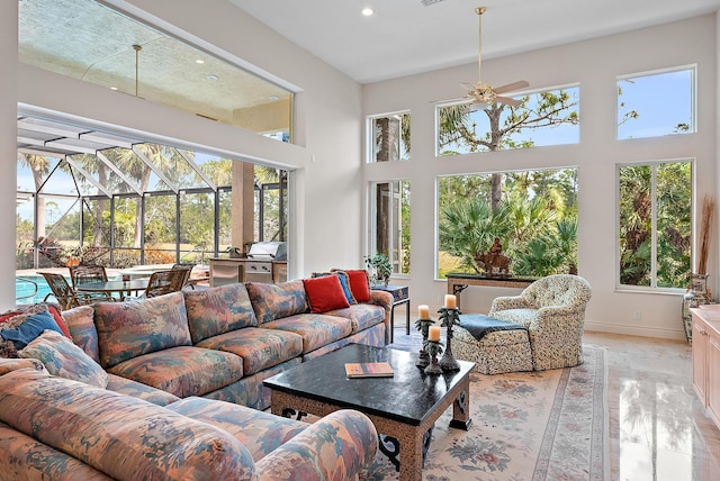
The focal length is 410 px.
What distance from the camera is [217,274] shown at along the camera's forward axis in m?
6.10

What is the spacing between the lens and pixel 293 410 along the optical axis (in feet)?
7.95

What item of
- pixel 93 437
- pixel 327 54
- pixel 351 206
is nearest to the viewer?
pixel 93 437

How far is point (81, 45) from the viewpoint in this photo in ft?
11.5

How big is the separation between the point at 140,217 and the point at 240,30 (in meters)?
2.80

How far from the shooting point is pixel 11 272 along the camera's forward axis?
284 cm

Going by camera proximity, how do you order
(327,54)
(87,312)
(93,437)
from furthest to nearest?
(327,54) > (87,312) > (93,437)

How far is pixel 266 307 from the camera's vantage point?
3832 mm

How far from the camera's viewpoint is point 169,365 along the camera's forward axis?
2531 millimetres

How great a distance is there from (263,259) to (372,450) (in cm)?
483

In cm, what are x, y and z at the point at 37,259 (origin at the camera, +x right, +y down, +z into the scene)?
(-302, 17, 387)

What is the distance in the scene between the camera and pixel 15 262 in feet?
9.42

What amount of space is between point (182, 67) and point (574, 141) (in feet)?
16.7

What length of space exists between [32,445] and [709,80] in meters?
6.84

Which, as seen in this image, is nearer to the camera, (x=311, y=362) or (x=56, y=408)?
(x=56, y=408)

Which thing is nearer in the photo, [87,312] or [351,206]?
[87,312]

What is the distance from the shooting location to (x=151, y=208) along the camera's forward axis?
5.68 m

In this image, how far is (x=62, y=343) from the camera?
1.94 metres

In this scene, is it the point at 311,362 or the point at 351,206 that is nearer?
the point at 311,362

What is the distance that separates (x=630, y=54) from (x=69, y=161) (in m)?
6.79

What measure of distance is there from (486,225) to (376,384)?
443 centimetres

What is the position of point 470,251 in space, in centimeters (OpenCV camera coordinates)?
(170, 16, 634)

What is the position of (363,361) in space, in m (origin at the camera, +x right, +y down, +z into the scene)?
(0.03, 0.83, 2.85)
